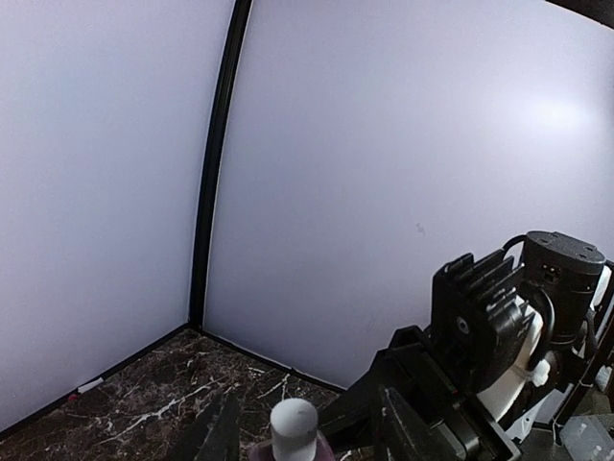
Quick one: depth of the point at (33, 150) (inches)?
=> 14.6 in
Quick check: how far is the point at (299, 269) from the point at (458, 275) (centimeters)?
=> 65.9 cm
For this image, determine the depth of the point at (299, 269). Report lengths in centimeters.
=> 75.2 cm
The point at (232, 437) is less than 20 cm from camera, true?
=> yes
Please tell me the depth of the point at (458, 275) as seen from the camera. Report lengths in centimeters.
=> 9.9 cm
